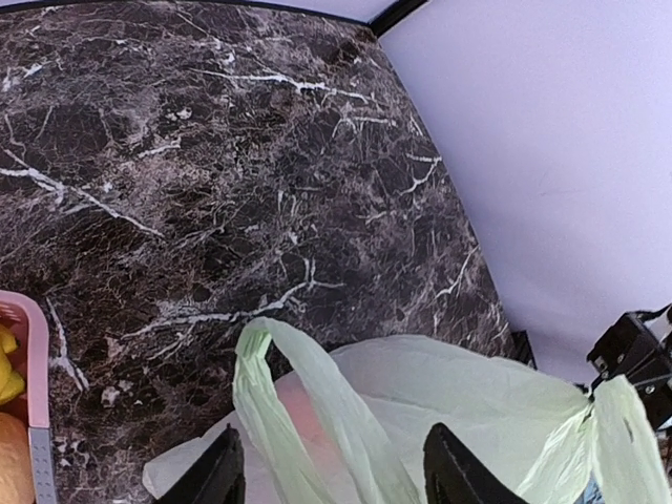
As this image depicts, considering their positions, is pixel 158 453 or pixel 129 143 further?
pixel 129 143

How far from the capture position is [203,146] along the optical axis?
0.316 meters

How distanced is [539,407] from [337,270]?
244 millimetres

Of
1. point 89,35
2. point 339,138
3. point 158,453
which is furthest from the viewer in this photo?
point 339,138

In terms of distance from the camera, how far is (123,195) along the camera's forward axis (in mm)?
257

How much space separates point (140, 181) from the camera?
26.9cm

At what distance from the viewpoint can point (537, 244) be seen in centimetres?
61.6

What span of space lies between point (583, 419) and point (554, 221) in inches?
19.85

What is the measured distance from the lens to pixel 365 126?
19.37 inches

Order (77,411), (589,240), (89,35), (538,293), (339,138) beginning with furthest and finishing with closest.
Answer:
(538,293) > (589,240) > (339,138) > (89,35) > (77,411)

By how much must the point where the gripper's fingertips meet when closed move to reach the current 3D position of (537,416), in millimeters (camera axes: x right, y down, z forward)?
(137, 54, 102)

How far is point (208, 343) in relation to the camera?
275 mm

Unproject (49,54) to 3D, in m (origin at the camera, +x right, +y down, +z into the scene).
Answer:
(-0.255, -0.183, 0.227)

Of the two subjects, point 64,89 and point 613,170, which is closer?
point 64,89

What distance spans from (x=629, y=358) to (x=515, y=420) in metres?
0.112

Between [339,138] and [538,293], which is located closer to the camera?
[339,138]

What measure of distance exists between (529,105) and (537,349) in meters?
0.501

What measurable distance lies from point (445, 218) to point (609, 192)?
0.313 metres

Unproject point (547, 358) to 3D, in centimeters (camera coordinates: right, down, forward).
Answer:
(48.2, 22.9, 66.3)

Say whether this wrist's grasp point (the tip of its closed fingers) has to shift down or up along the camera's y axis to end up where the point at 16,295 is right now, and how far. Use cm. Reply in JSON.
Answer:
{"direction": "up", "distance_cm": 3.3}

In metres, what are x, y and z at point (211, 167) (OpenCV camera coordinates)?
(-0.107, -0.080, 0.317)

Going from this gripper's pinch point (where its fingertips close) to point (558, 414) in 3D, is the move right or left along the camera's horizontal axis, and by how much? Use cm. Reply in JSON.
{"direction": "right", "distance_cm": 15.1}

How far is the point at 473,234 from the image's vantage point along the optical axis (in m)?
0.620

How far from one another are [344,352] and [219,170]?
0.210 meters

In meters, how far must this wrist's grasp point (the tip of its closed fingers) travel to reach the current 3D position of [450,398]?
0.170

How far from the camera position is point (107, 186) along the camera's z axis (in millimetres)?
250

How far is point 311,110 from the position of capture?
0.427 meters
